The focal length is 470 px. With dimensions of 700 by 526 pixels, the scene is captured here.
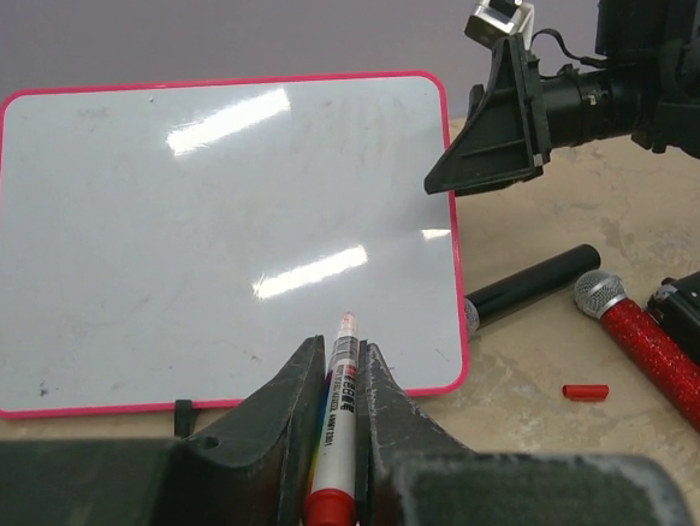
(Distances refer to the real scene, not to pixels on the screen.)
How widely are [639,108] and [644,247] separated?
28.5 centimetres

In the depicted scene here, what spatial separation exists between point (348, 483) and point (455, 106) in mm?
792

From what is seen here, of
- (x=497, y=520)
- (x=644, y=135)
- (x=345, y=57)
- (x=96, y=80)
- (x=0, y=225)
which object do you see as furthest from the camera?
(x=345, y=57)

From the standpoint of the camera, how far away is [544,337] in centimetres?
48.1

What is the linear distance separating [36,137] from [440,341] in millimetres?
409

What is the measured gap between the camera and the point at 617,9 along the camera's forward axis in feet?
1.095

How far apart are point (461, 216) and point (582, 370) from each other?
24.4 cm

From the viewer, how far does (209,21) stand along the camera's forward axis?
57.3cm

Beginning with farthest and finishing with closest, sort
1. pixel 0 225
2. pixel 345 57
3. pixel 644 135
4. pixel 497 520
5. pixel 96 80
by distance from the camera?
pixel 345 57, pixel 96 80, pixel 0 225, pixel 644 135, pixel 497 520

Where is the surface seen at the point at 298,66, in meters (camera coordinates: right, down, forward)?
(-0.070, -0.270, 0.652)

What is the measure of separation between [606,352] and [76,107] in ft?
1.872

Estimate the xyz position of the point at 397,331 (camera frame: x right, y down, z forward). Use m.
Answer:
(0.042, 0.060, 0.406)

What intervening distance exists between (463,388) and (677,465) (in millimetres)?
195

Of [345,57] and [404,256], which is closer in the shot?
[404,256]

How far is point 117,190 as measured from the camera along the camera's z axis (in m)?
0.428

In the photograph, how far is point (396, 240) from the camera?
1.375 feet

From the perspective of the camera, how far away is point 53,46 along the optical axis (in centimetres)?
53.3

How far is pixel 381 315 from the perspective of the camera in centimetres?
40.9

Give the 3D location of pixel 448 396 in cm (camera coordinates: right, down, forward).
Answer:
(9.2, 12.5, 43.5)

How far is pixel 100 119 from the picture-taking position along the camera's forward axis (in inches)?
17.31

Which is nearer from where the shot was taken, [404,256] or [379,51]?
[404,256]

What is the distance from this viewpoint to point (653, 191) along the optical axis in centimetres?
65.9
